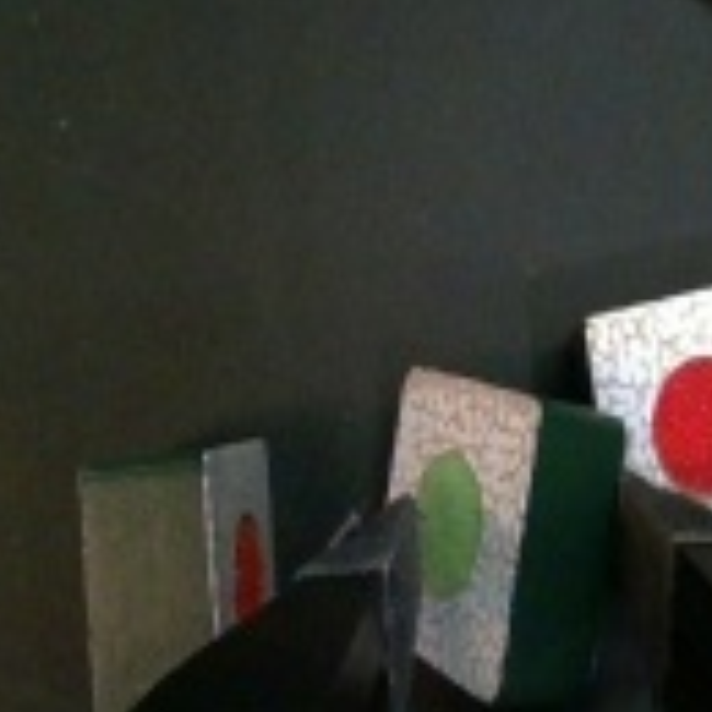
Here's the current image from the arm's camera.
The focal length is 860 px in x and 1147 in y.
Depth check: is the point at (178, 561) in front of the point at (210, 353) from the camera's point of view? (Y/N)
Y

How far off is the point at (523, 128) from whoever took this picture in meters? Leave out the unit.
0.166

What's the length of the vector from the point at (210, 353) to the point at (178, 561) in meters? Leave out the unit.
0.041

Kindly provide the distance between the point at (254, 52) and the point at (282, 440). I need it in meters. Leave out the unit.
0.057

